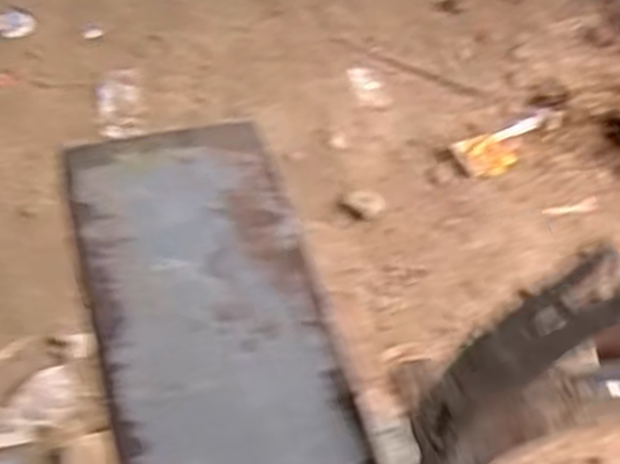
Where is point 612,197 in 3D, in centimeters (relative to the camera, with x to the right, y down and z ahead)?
(35.1, -4.0, 115.5)

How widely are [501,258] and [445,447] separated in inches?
30.73

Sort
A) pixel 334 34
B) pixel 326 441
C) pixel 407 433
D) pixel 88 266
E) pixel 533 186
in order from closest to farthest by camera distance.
pixel 326 441 < pixel 88 266 < pixel 407 433 < pixel 533 186 < pixel 334 34

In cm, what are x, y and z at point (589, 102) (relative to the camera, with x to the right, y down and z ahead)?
(34.8, -16.1, 124.3)

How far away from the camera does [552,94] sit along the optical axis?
1260 millimetres

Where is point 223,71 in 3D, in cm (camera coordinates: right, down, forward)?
(-11.7, -21.6, 129.5)

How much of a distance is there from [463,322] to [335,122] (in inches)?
12.57

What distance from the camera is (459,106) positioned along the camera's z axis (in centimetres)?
126.1

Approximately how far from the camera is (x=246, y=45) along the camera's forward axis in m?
1.32

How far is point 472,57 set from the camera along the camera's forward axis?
131.6 centimetres

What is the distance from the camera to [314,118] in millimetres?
1233

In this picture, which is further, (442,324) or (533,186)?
(533,186)

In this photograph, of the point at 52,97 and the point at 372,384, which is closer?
the point at 372,384

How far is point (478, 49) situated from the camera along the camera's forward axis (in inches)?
52.17

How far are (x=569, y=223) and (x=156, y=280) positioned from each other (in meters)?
0.67

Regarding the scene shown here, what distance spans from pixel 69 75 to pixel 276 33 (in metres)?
0.29

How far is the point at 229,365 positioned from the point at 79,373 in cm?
48.5

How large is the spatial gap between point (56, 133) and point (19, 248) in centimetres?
18.4

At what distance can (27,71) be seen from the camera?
1.29 meters

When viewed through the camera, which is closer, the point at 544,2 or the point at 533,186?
the point at 533,186

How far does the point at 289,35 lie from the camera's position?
4.370ft

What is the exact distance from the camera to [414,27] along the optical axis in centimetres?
134.8

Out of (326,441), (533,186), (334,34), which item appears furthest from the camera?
(334,34)
